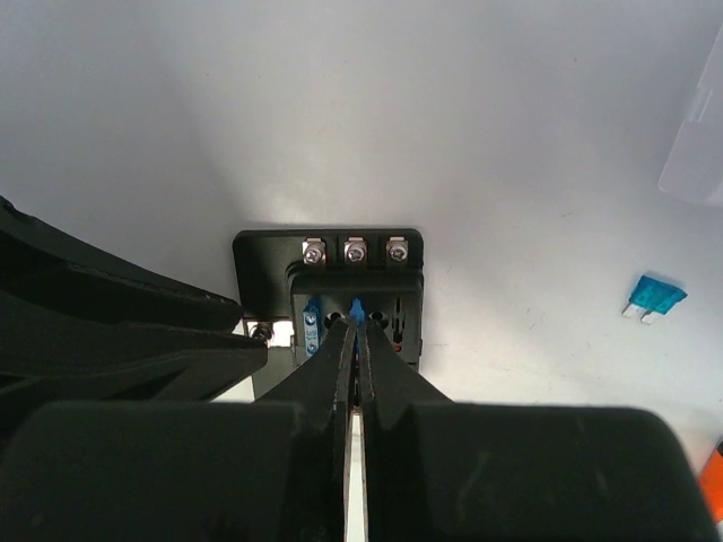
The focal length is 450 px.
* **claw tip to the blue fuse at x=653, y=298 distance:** 125 millimetres.
